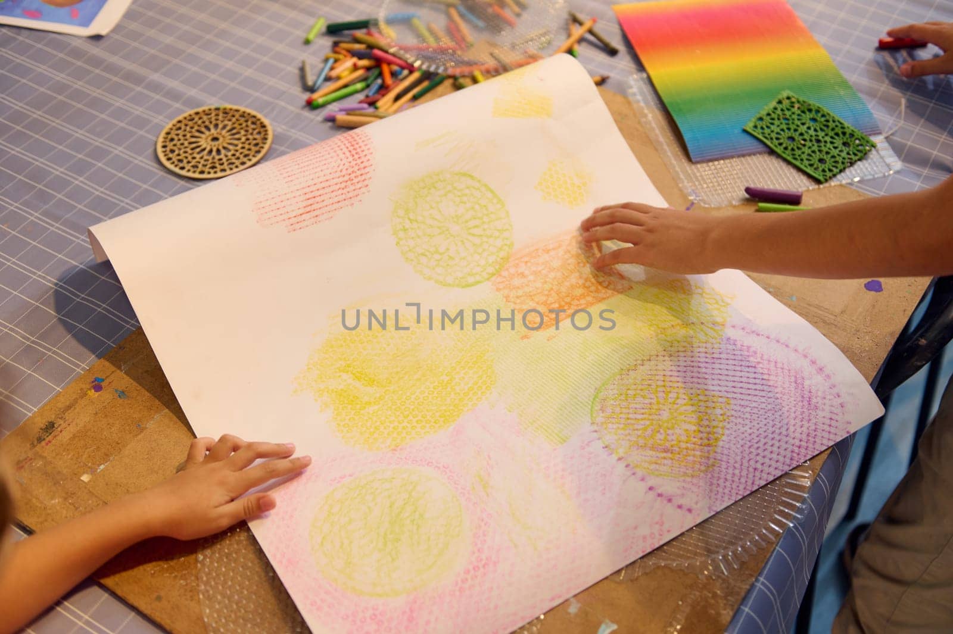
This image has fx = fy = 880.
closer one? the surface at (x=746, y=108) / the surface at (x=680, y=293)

surface at (x=680, y=293)

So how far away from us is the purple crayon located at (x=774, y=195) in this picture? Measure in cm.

74.6

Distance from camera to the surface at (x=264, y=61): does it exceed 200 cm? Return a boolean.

false

